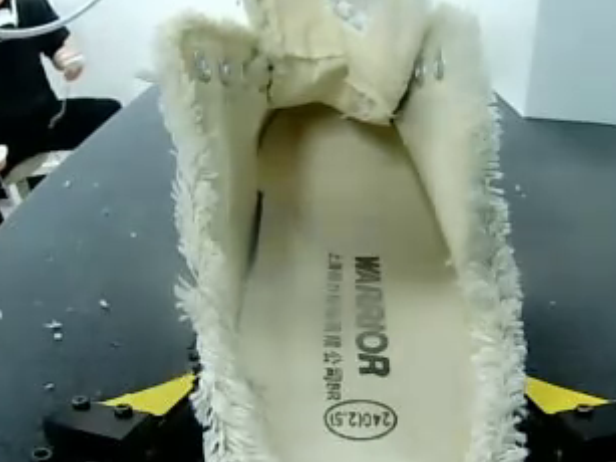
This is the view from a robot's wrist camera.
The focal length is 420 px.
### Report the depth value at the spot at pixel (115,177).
25.7 centimetres.

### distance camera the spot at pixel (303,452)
8.6 centimetres.

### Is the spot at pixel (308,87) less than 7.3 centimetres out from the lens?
No.

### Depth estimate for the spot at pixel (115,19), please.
142.8 centimetres.

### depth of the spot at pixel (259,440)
7.7 centimetres.

